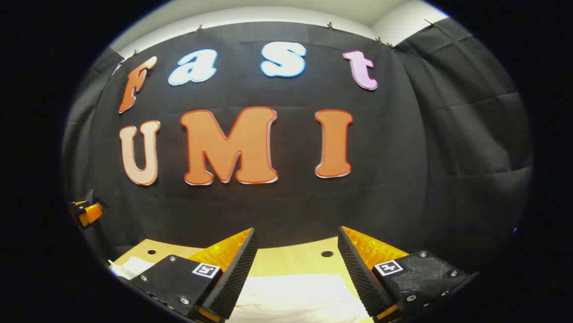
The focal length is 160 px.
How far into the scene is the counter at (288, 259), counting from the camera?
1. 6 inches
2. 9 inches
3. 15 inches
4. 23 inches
4
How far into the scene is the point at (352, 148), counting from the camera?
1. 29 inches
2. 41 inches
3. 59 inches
1
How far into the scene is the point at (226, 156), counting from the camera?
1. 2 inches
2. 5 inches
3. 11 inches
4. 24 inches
4
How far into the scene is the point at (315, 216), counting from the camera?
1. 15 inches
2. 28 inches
2
